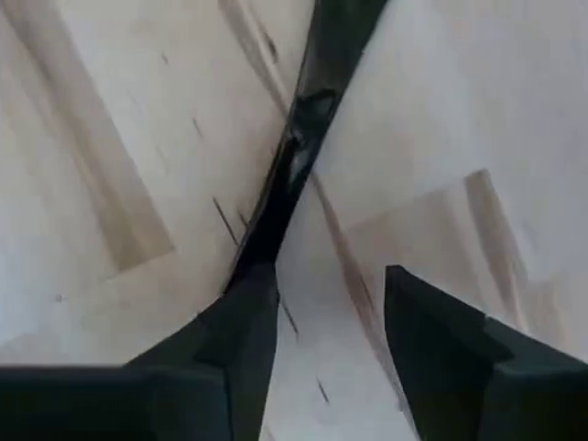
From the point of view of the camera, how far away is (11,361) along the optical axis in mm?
110

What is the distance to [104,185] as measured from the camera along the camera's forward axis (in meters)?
0.104

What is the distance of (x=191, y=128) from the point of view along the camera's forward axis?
10.2 cm

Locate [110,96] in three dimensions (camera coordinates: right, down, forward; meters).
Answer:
(-0.047, -0.032, 0.100)

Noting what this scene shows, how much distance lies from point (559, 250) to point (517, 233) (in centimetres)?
1.3

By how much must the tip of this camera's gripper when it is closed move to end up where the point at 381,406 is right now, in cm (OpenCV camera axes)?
(1.6, 3.6, 0.7)

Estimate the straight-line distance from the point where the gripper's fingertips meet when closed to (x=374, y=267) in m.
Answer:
0.013

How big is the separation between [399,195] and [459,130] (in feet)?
0.075

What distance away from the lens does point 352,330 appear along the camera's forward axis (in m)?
0.112

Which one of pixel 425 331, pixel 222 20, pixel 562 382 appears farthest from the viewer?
pixel 222 20

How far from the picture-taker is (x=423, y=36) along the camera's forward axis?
0.329 ft

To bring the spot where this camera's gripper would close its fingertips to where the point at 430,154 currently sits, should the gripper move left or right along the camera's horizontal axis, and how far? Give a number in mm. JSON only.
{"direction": "right", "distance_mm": 26}

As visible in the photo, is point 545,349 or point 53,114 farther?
point 53,114

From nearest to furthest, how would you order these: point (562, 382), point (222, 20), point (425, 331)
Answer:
point (562, 382)
point (425, 331)
point (222, 20)

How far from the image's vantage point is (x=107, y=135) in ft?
0.334

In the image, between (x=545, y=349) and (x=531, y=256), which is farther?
(x=531, y=256)

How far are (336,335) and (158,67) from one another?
0.280ft

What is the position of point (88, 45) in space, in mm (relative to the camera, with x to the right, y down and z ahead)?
(-51, -44, 98)

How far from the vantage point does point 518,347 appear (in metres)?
0.064

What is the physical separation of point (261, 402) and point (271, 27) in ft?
0.289

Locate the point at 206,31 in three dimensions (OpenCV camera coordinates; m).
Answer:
(-0.022, -0.047, 0.099)

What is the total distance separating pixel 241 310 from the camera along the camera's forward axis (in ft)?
0.252

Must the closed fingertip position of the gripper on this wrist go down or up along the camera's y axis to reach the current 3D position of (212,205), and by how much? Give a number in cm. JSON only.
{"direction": "up", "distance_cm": 2.3}

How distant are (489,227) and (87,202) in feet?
0.356

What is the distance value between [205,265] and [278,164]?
0.110 ft

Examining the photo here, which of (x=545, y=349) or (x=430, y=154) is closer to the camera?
(x=545, y=349)

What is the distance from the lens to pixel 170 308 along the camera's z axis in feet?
0.359
